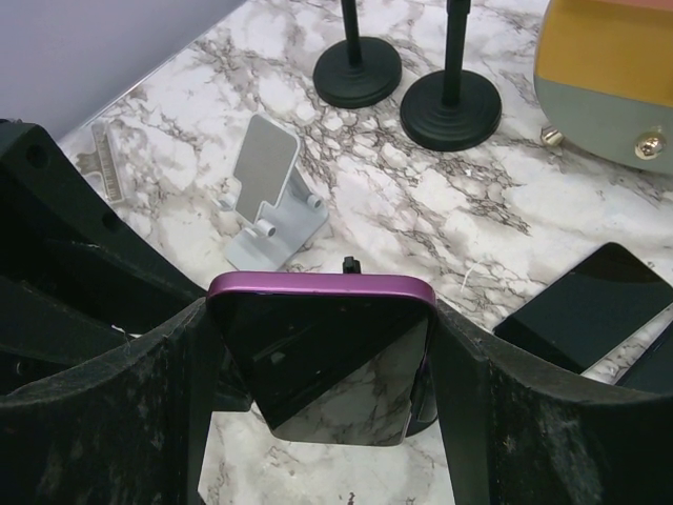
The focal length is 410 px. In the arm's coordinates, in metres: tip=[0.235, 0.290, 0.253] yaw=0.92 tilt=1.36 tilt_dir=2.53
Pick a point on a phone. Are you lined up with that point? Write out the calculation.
Phone: at (608, 297)
Spot straight below the gripper: (323, 309)
Offset right in the picture ≈ 0.199 m
Offset up in the picture ≈ 0.079 m
Picture right, in the arm's axes = (cos(yaw), sin(yaw)) = (cos(0.92), sin(0.92)) = (0.606, 0.796)
Picture up, in the arm's axes = (-sin(yaw), cos(yaw)) = (-0.796, 0.606)
Move = offset right · picture right + offset up · picture up = 0.199 · (0.606, 0.796) + 0.079 · (-0.796, 0.606) = (0.058, 0.206) m
Goal = tip + move = (0.235, 0.290) + (0.058, 0.206) = (0.293, 0.496) m
Length of the move = √(0.058² + 0.206²) = 0.214 m
Lined up (within 0.02 m)? 0.214 ≥ 0.02, so no
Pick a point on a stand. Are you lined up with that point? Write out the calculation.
Stand: at (359, 71)
Spot straight below the gripper: (323, 309)
Offset right in the picture ≈ -0.005 m (as if seen from straight overhead; perspective puts the point's pixel right of the landing spot)
Offset up in the picture ≈ 0.382 m
Picture right, in the arm's axes = (cos(yaw), sin(yaw)) = (cos(0.92), sin(0.92)) = (0.606, 0.796)
Picture up, in the arm's axes = (-sin(yaw), cos(yaw)) = (-0.796, 0.606)
Move = offset right · picture right + offset up · picture up = -0.005 · (0.606, 0.796) + 0.382 · (-0.796, 0.606) = (-0.307, 0.228) m
Goal = tip + move = (0.235, 0.290) + (-0.307, 0.228) = (-0.072, 0.518) m
Length of the move = √((-0.307)² + 0.228²) = 0.382 m
Lined up (within 0.02 m)? 0.382 ≥ 0.02, so no
